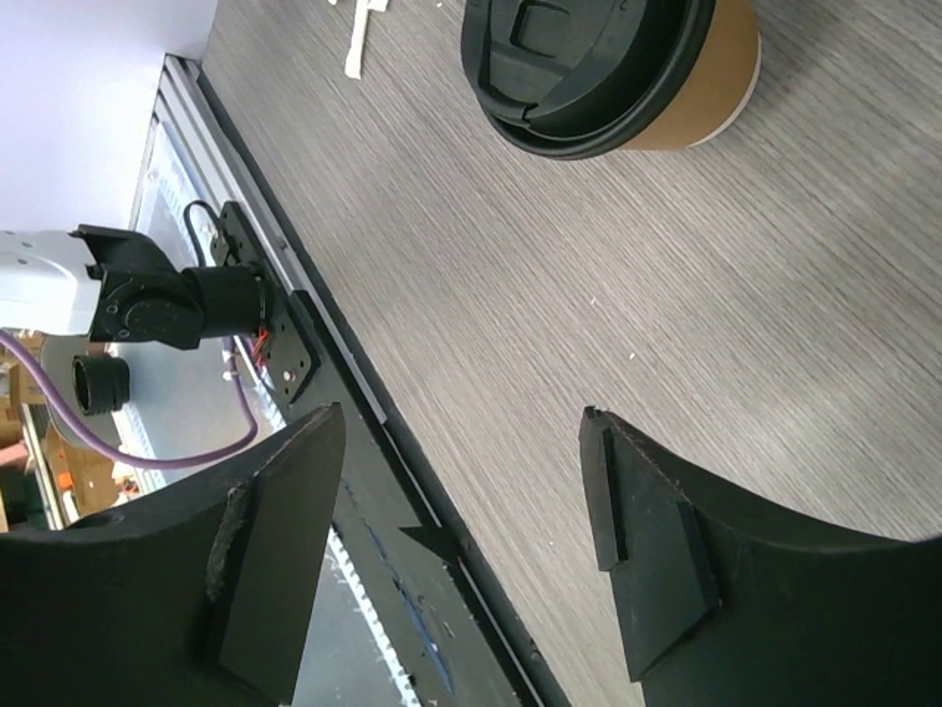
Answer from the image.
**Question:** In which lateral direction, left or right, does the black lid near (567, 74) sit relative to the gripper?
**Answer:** right

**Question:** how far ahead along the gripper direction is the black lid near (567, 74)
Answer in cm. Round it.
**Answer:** approximately 9 centimetres

